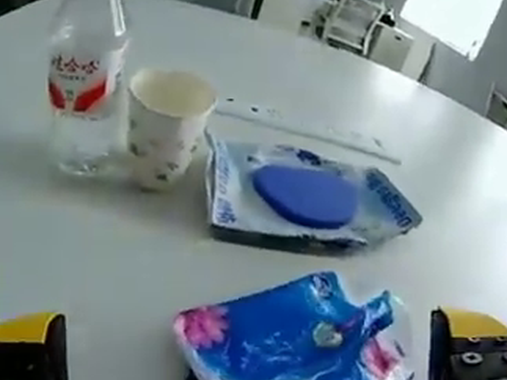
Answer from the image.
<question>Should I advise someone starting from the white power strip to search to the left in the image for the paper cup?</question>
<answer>yes</answer>
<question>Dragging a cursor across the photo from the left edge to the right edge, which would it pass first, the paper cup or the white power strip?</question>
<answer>the paper cup</answer>
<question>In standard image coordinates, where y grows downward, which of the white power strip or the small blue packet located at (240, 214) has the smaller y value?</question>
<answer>the white power strip</answer>
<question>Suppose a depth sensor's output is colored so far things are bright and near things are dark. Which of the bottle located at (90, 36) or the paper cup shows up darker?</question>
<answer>the bottle</answer>
